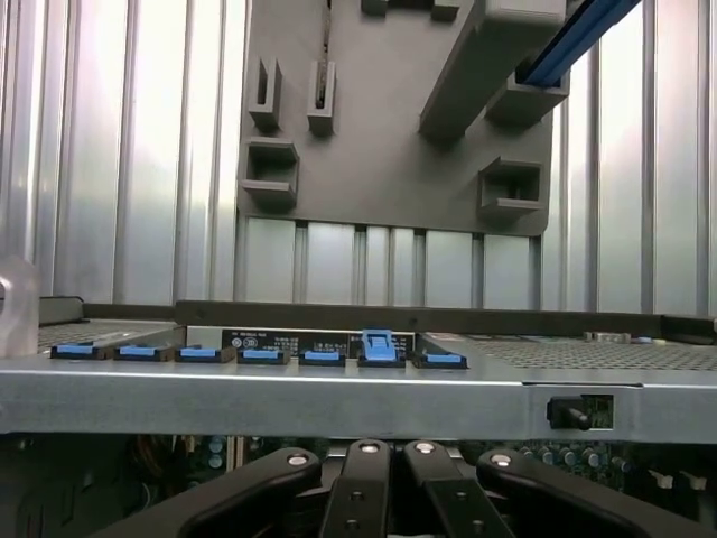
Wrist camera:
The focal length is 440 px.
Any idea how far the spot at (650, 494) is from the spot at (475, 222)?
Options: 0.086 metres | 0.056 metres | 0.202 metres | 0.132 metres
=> 0.202 metres
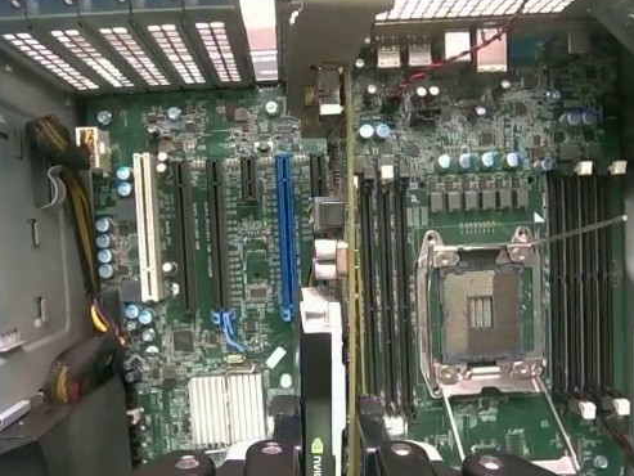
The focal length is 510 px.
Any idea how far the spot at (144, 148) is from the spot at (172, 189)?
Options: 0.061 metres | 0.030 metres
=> 0.030 metres
